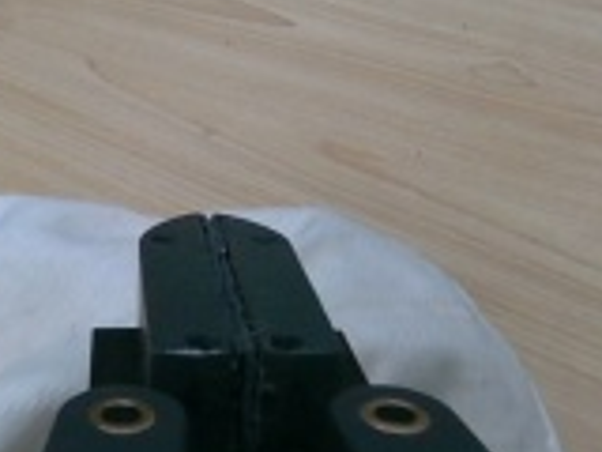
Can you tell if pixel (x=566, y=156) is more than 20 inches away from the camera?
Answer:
No
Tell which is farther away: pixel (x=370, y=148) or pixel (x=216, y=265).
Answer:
Pixel (x=370, y=148) sits farther back.
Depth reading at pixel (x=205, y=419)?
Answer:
About 3.2 inches from the camera.
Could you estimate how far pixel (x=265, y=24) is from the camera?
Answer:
It's 11.9 inches away.
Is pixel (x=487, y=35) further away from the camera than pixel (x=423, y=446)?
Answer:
Yes
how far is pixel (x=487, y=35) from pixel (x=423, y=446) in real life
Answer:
I get 9.9 inches.
